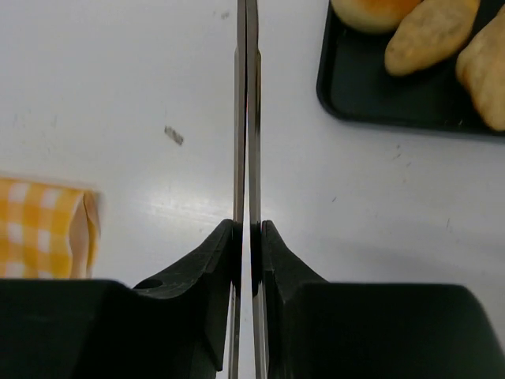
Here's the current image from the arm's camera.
> If the round bun at 368,16 is the target, is a leftward correction in the camera view the wrong move?
Yes
> Suppose another picture is butted against this photo's right edge. Is the round bun at 368,16 nearer that shared border than the opposite edge?
Yes
> If the camera swivels sideways, in which direction, right or left, does the yellow checked cloth at 50,228 get centred before it is lost?
Left
